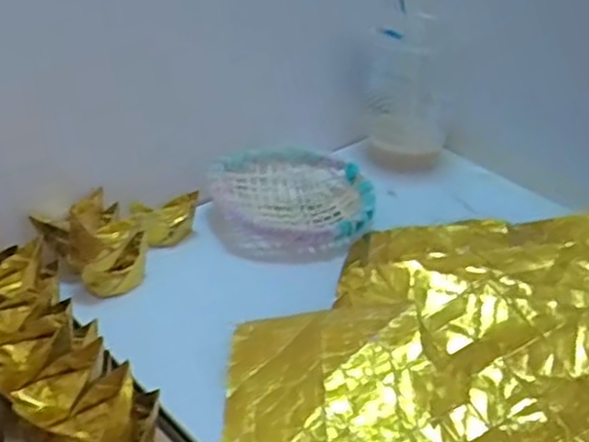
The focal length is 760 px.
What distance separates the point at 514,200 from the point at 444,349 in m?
0.240

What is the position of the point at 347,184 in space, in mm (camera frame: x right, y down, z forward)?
(43, -30, 619)

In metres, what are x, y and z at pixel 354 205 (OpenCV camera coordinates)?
(0.048, -0.012, 0.602)

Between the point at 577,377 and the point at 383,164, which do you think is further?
the point at 383,164

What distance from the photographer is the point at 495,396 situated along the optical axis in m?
0.415

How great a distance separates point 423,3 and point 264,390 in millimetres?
364

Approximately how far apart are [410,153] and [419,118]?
30 mm

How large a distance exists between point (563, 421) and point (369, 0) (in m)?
0.385

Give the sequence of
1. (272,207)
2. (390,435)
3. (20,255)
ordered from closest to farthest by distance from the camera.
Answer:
1. (390,435)
2. (20,255)
3. (272,207)

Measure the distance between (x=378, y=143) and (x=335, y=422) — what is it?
0.310 metres

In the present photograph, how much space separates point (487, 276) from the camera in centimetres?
47.3

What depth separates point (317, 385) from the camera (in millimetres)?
424

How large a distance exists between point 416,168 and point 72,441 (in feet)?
1.267

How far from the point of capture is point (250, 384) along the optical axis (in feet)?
1.431

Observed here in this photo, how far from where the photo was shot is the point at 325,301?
514 mm

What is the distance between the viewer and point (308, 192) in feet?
2.064

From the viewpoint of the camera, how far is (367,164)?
66.0cm

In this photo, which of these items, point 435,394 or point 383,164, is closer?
point 435,394

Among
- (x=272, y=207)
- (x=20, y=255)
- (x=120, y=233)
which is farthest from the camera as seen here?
(x=272, y=207)

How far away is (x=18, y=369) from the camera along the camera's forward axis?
404 millimetres

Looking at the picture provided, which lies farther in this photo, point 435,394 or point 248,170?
point 248,170

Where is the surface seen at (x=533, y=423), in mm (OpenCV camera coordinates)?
(123, 105, 395)

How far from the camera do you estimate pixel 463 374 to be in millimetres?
421
